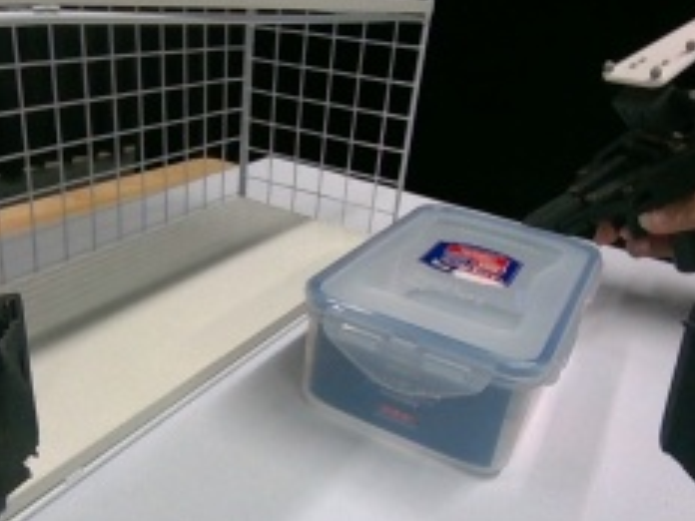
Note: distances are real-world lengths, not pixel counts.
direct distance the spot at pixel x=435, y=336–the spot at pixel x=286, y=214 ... 30 centimetres
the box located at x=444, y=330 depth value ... 30 centimetres
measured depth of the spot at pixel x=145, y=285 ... 41 centimetres
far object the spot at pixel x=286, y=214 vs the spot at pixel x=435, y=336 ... the spot at pixel x=286, y=214
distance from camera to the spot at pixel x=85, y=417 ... 29 centimetres
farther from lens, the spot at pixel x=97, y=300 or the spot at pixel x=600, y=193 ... the spot at pixel x=600, y=193
